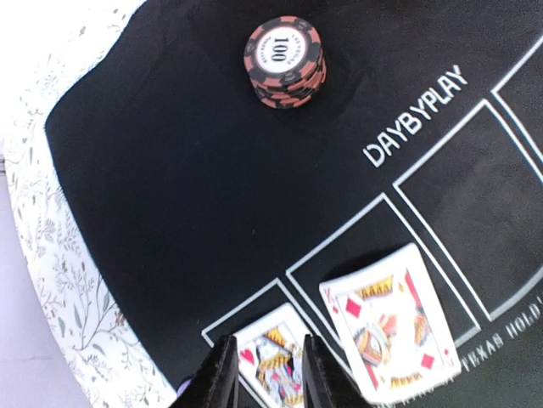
* **required lateral move for the top card at 383,306:** right
* **TCP advance needed to reach the top card at 383,306 (cm):** 4
